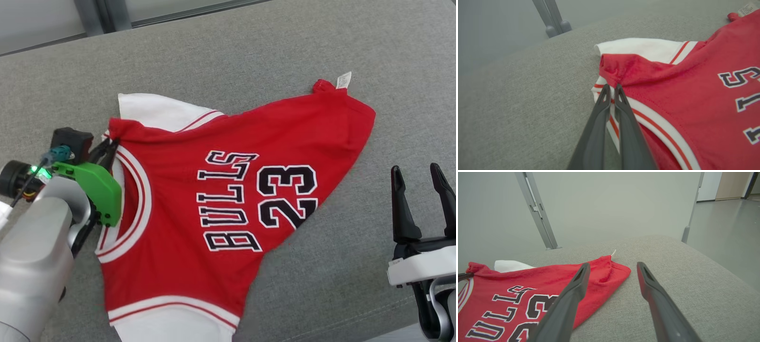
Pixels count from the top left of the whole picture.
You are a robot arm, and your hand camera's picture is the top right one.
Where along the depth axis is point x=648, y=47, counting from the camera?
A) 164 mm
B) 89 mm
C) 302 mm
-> A)
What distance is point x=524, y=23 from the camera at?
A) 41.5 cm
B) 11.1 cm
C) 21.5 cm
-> A)
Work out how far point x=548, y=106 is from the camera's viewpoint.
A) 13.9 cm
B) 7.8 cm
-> A)
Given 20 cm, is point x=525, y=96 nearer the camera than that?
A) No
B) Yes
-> B)
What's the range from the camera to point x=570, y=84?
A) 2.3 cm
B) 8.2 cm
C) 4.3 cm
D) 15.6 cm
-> D)
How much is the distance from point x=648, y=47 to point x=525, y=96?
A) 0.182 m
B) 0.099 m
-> A)
